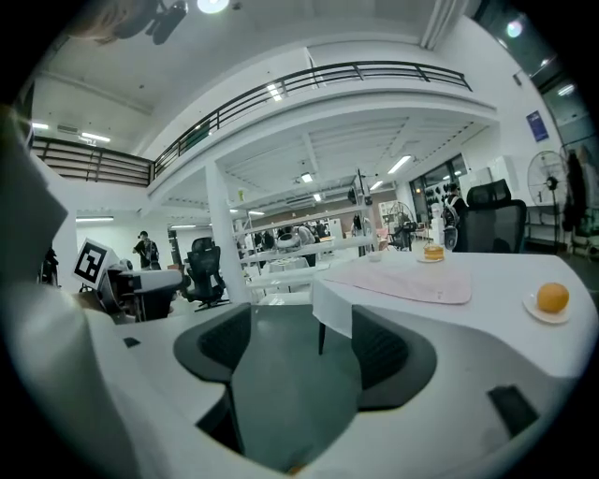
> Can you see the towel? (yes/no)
yes
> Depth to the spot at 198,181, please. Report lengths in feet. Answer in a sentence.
The spot at 198,181 is at a depth of 8.0 ft.
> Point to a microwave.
I can't find the microwave in this picture.
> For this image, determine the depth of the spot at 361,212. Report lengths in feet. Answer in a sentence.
The estimated depth of the spot at 361,212 from the camera is 6.6 ft.
